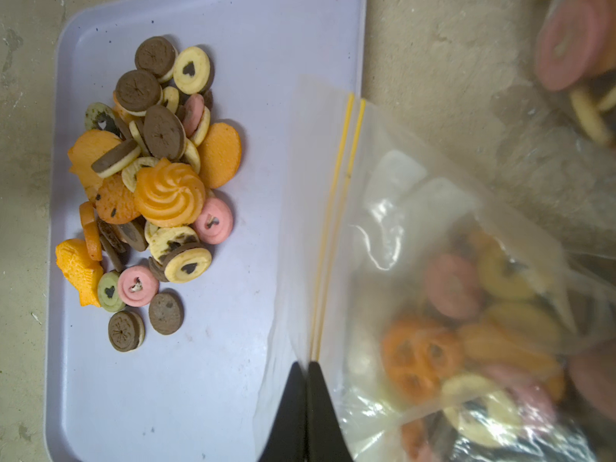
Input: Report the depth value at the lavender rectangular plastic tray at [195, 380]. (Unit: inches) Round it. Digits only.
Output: 8
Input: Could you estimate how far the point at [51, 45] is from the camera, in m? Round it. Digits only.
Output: 0.25
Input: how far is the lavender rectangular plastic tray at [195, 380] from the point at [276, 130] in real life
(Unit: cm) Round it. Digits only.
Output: 18
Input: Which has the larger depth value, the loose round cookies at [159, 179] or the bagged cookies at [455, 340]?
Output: loose round cookies
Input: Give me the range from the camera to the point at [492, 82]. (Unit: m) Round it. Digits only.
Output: 0.14
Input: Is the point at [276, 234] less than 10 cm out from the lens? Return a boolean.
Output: False
